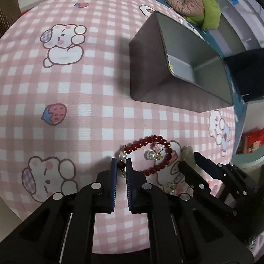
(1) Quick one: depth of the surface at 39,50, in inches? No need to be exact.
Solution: 4
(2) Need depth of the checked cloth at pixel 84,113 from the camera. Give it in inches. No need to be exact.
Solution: 5
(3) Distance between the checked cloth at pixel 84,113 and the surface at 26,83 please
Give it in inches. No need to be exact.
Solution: 3
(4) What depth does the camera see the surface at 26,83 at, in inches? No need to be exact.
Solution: 4
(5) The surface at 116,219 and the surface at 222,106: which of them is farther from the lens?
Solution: surface at 222,106
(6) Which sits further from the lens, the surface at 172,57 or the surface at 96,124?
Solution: surface at 172,57
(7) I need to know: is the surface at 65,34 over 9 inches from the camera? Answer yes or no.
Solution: No.
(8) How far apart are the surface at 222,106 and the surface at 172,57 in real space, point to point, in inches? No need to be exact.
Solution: 4
